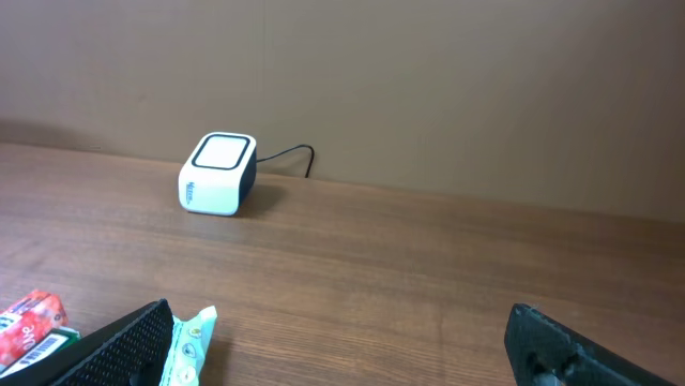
Tell me which way the white barcode label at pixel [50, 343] should move sideways to be centred in the frame.
Answer: Right
In which horizontal direction in the image should the gripper be moved to line up with the red packet?
Answer: Left
Approaching the white barcode label: gripper up or down in frame?
Answer: Down
